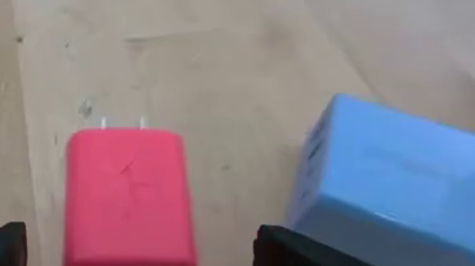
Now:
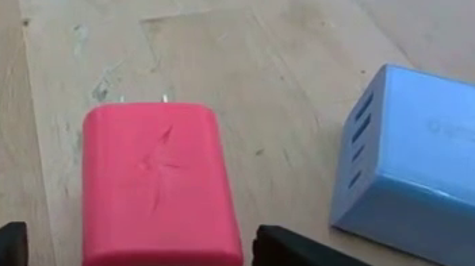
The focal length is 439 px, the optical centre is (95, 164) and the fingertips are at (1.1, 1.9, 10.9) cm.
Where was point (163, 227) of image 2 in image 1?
[133, 238]
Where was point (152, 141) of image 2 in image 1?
[126, 162]
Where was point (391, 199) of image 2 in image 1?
[334, 215]
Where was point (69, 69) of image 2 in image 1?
[58, 85]
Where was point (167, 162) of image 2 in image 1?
[139, 182]
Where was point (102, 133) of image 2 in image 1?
[83, 154]
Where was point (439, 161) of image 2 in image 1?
[374, 185]
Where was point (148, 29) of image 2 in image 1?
[131, 47]
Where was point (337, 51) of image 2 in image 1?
[304, 73]
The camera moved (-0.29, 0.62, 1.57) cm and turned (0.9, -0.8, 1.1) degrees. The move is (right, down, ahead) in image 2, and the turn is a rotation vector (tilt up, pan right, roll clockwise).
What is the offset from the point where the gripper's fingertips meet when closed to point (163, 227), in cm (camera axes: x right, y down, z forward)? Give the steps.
Match in image 1: (133, 238)
Lens distortion: small
With the camera's turn undone = (133, 238) rotated by (-0.9, 0.8, -1.1) degrees = (141, 244)
Shift in x = 141 - 163 = -22 px
Pixels from centre = 141 - 95 = 46 px
Depth = (focal length * move right - pixels from centre * move ahead) / shift = (439 * (-0.29) - 46 * 1.57) / (-22) = (-127.31 - 72.22) / (-22) = -199.53 / (-22) = 9.1 cm
Right of the camera = (x - centre x) * depth / focal length = (163 - 95) * 9.1 / 439 = 1.4 cm
Down from the camera = (y - centre y) * depth / focal length = (227 - 164) * 9.1 / 439 = 1.3 cm
From the fingertips = (right, down, depth) - fingertips = (1.4, 1.3, 9.1) - (1.1, 1.9, 10.9) = (0.3, -0.6, -1.8) cm
Between the fingers? maybe
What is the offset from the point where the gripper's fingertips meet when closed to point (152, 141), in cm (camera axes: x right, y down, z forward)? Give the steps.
Match in image 1: (126, 162)
Lens distortion: small
With the camera's turn undone = (126, 162) rotated by (-0.9, 0.8, -1.1) degrees = (132, 168)
Shift in y = 168 - 141 = 27 px
Pixels from centre = 168 - 164 = 4 px
Depth = (focal length * move down - pixels from centre * move ahead) / shift = (439 * 0.62 - 4 * 1.57) / 27 = (272.18 - 6.28) / 27 = 265.9 / 27 = 9.8 cm
Right of the camera = (x - centre x) * depth / focal length = (152 - 95) * 9.8 / 439 = 1.3 cm
Down from the camera = (y - centre y) * depth / focal length = (141 - 164) * 9.8 / 439 = -0.5 cm
From the fingertips = (right, down, depth) - fingertips = (1.3, -0.5, 9.8) - (1.1, 1.9, 10.9) = (0.2, -2.4, -1.1) cm
Between the fingers? no
